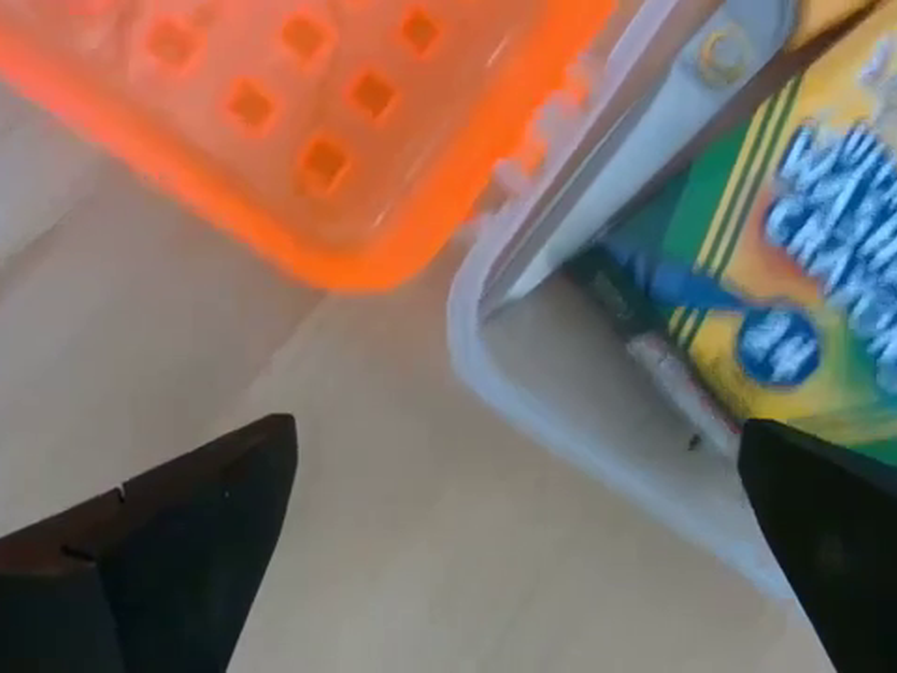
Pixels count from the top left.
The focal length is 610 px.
Taken left-right from the claw, the crayon box located at [869, 245] is located 6.4 centimetres to the right.
For the fingers to point right at the crayon box located at [869, 245], the wrist-cam view says move up.
The crayon box located at [869, 245] lies ahead of the gripper tips, along the gripper axis, by 1.3 centimetres.
